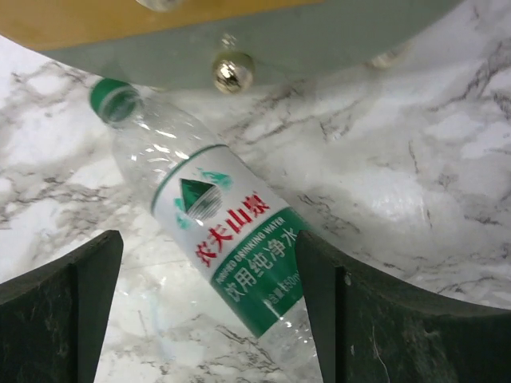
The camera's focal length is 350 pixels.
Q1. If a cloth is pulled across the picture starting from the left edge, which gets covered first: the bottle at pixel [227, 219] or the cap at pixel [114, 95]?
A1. The cap.

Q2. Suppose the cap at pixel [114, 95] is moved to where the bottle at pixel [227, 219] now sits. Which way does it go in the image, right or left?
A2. Right.

